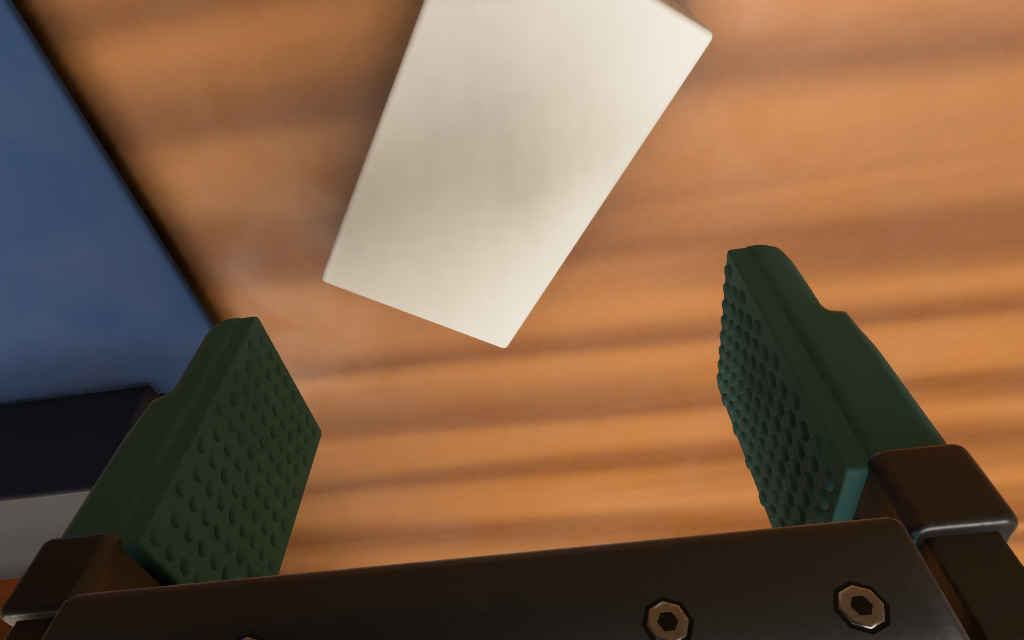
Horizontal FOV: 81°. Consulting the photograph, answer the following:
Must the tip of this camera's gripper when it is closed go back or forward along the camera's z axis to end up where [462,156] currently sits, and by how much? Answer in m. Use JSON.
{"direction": "forward", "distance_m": 0.054}

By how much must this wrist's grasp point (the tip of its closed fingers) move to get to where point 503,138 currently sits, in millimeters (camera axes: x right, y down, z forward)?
(0, -62, 50)

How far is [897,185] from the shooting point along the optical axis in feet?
0.731

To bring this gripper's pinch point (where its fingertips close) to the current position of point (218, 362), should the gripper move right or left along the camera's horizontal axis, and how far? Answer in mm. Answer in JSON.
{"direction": "left", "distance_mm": 53}

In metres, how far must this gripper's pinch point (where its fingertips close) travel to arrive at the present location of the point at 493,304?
0.091

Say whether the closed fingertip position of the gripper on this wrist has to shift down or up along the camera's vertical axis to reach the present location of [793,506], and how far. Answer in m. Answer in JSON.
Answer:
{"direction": "down", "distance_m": 0.023}

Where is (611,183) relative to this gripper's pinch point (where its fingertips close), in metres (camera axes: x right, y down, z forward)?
(0.035, -0.051, 0.060)

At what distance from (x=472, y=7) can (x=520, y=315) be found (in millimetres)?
106

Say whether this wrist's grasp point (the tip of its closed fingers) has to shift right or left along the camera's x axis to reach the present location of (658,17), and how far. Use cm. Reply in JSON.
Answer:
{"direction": "right", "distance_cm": 4.2}

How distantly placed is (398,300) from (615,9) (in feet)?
0.391

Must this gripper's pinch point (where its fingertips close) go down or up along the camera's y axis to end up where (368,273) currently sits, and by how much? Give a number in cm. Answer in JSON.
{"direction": "up", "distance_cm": 2.3}

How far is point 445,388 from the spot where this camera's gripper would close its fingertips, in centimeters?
16.2

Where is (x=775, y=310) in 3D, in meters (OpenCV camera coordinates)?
(0.044, -0.002, 0.099)

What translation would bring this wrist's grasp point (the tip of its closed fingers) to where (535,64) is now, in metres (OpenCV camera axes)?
(0.009, -0.079, 0.037)

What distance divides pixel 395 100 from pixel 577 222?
69 mm

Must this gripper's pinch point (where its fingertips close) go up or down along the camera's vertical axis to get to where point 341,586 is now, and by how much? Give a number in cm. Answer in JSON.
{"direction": "down", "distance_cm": 2.2}

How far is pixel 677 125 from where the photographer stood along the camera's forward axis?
0.208 meters

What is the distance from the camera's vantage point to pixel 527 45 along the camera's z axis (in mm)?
165

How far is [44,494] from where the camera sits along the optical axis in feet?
0.775

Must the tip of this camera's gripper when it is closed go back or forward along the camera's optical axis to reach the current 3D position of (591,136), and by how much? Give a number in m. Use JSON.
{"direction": "forward", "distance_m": 0.050}
